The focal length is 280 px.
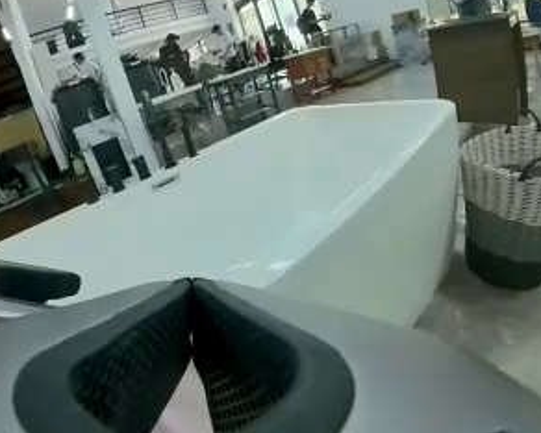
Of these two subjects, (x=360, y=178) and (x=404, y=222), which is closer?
(x=404, y=222)

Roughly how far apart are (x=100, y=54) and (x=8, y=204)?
1852mm

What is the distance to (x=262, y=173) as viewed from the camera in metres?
1.148

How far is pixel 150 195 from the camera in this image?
0.870 meters

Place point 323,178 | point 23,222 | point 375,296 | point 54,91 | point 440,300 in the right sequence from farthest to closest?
point 54,91, point 23,222, point 323,178, point 440,300, point 375,296

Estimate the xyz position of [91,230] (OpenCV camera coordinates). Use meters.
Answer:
(-0.538, 0.064, 0.760)

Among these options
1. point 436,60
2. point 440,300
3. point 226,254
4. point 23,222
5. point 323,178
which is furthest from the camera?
point 23,222

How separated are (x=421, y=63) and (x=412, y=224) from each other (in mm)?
5376

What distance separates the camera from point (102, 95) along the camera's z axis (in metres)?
2.682

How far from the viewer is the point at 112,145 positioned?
227.5cm

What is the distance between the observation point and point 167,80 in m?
2.979

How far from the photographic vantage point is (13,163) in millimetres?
1780

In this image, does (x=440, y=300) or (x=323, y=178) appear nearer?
(x=440, y=300)

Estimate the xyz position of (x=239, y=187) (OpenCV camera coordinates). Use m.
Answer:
(-0.116, -0.109, 1.093)

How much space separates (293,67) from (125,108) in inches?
103.09

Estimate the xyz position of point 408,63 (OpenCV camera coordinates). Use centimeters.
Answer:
(271.5, -266.4, 472.9)

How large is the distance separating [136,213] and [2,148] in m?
2.553

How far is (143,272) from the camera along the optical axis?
0.911m

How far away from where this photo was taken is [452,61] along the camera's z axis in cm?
137.2

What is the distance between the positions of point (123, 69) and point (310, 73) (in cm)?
270.8

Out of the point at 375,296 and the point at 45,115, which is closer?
the point at 375,296

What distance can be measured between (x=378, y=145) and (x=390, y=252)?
1.737 ft

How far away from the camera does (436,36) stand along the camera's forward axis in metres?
1.343
